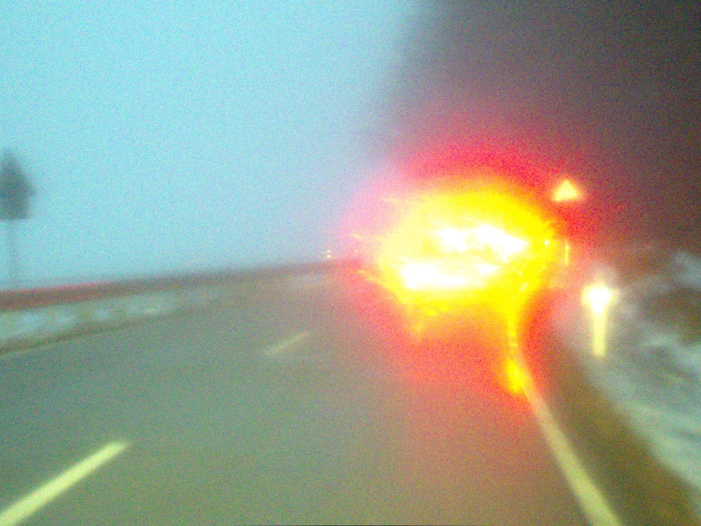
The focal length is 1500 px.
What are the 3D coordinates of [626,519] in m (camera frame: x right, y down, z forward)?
(1.47, 1.35, 8.00)

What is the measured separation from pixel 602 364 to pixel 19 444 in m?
7.11

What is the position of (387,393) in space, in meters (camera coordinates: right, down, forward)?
(0.34, 1.20, 13.92)

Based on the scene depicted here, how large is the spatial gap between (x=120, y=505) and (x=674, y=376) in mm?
9228

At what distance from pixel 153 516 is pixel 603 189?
35403 mm

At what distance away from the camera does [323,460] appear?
9898 millimetres

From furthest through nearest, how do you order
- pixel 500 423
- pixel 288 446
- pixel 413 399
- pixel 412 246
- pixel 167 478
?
1. pixel 412 246
2. pixel 413 399
3. pixel 500 423
4. pixel 288 446
5. pixel 167 478

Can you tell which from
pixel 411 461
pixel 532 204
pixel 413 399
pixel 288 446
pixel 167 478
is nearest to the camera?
pixel 167 478

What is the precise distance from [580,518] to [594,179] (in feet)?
114

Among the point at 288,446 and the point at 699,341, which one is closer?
the point at 288,446

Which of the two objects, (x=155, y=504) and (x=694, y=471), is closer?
(x=155, y=504)

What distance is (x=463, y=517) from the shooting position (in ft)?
26.1

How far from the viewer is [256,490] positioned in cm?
880

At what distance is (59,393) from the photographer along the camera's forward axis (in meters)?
14.0

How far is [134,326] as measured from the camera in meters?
23.4

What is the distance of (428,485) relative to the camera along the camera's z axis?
9024 mm

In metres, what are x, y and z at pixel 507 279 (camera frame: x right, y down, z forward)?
(2.91, 0.31, 27.81)

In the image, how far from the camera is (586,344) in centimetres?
1814

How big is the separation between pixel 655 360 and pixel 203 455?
9.62 metres

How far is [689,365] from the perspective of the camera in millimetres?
18413

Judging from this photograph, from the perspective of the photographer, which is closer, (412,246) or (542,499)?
(542,499)

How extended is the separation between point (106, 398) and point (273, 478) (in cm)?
439

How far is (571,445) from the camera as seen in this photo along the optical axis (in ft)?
34.7
